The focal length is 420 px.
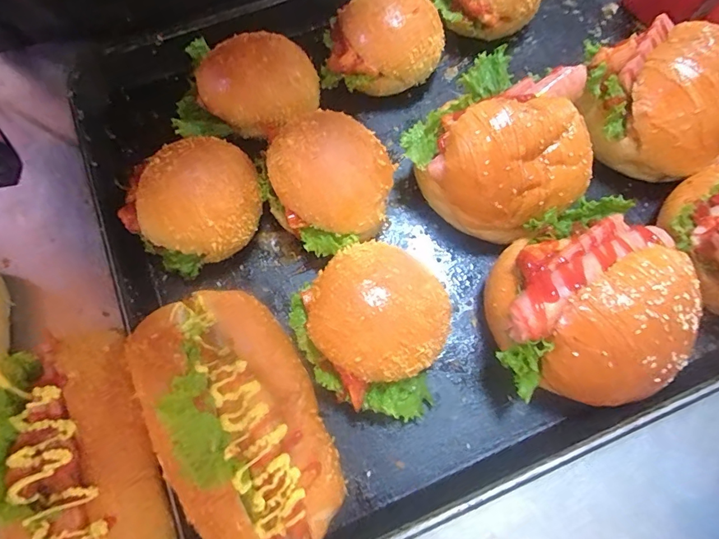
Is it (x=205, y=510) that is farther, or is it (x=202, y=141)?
(x=202, y=141)

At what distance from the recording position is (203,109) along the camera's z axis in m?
0.322

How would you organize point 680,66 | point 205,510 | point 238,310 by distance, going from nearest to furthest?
point 205,510, point 238,310, point 680,66

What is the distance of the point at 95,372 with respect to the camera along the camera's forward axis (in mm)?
232

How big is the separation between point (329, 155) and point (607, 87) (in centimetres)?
20.5

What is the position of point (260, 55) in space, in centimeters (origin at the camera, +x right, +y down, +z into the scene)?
(-7.1, -15.1, 29.4)

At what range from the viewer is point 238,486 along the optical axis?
206 millimetres

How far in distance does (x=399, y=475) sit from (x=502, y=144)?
0.214 meters

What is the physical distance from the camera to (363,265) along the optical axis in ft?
0.820

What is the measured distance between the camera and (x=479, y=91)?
302mm

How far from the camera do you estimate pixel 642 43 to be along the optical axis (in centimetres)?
30.0

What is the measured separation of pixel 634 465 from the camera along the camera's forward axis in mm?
268

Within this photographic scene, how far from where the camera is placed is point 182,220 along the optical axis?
26.0 centimetres

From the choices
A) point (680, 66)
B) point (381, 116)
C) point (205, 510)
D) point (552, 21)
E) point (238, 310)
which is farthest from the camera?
point (552, 21)

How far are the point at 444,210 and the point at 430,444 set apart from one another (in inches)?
6.29

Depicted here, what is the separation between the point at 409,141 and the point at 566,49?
19.4 cm

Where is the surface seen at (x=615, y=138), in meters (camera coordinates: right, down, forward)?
(0.179, -0.092, 0.299)

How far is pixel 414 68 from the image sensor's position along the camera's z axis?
32.2cm

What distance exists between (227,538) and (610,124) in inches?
13.61

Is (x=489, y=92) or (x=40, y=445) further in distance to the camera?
(x=489, y=92)

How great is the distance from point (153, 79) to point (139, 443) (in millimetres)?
293

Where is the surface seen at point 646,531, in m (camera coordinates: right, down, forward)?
(0.175, 0.160, 0.261)

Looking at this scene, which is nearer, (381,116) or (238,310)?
(238,310)
